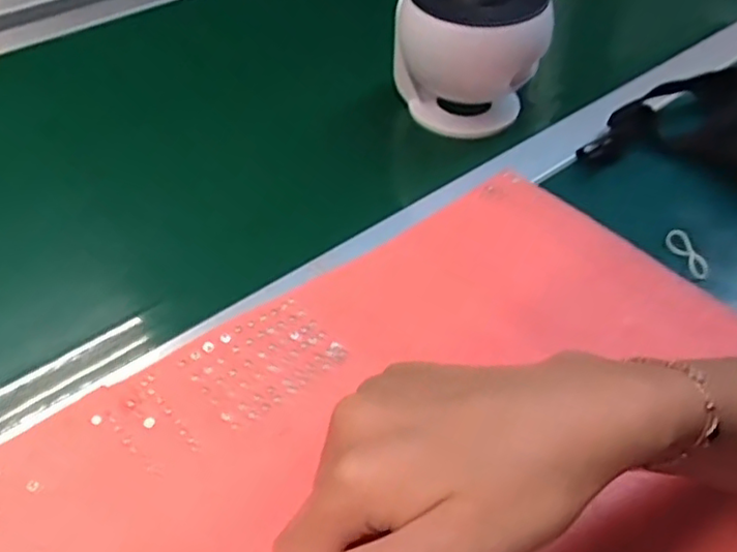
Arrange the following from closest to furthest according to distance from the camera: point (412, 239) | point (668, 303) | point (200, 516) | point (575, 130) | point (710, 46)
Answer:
point (200, 516) < point (668, 303) < point (412, 239) < point (575, 130) < point (710, 46)

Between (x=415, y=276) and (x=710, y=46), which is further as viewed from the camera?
(x=710, y=46)

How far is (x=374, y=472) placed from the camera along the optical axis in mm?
208

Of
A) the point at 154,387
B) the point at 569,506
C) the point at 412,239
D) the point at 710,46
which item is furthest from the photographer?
the point at 710,46

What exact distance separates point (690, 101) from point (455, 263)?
0.268 metres

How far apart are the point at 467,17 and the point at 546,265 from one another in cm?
19.3

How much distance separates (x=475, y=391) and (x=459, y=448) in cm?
2.5

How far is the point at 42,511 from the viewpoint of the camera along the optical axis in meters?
0.333

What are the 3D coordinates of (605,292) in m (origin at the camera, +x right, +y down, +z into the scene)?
(0.148, 0.010, 0.429)

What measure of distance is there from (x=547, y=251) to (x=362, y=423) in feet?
0.861

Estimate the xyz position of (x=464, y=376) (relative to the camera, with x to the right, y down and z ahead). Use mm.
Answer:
(33, 34, 236)

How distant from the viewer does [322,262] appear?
460 millimetres

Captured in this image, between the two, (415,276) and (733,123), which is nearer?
(415,276)

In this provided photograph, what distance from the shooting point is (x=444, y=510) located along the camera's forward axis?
0.195 m

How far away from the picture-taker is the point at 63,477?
343 millimetres

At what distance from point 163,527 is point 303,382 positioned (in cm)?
10.2

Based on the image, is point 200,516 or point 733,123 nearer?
point 200,516

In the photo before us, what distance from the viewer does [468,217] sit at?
1.528ft

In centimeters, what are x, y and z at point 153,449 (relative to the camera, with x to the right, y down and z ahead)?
(-11.0, 8.9, 35.6)

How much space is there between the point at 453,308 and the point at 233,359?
138 mm

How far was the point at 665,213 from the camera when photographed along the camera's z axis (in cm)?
49.6

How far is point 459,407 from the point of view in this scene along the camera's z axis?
0.223m

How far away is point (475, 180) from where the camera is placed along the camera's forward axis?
0.512 meters
